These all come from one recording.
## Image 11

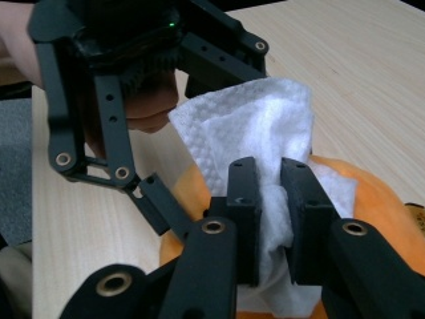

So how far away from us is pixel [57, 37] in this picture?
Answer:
12.9 centimetres
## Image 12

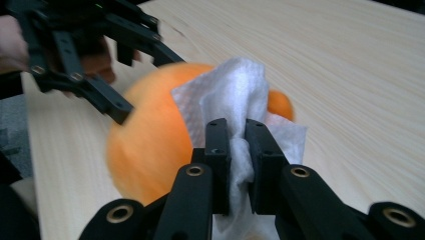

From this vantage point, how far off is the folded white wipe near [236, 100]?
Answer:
11.5 centimetres
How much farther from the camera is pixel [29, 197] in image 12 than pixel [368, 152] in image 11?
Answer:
4.1 centimetres
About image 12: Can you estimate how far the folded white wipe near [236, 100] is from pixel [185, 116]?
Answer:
2.9 centimetres
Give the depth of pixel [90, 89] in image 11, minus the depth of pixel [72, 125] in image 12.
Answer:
-12.7 centimetres
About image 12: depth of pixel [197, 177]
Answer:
6.5 centimetres
